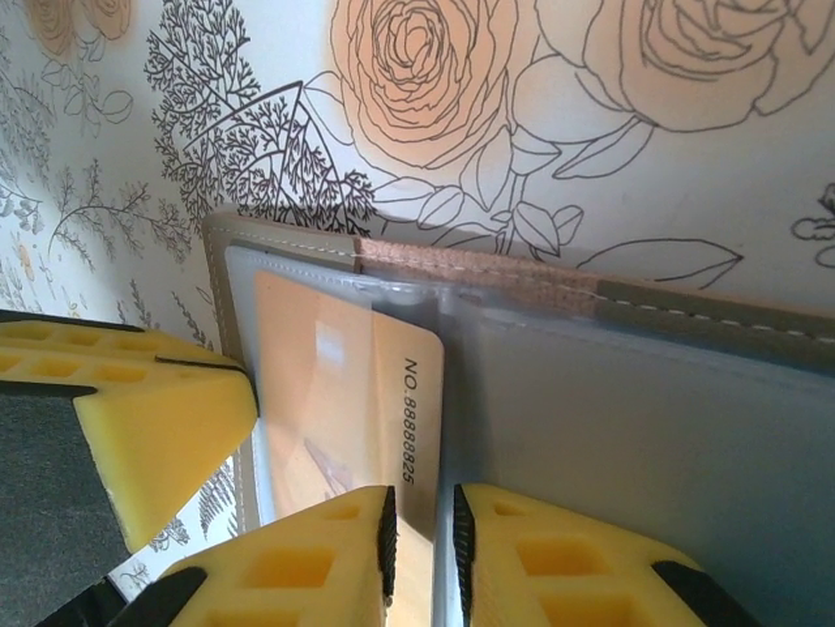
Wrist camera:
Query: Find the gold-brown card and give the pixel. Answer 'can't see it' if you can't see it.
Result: (339, 379)
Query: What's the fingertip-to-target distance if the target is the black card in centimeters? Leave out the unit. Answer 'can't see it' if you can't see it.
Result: can't see it
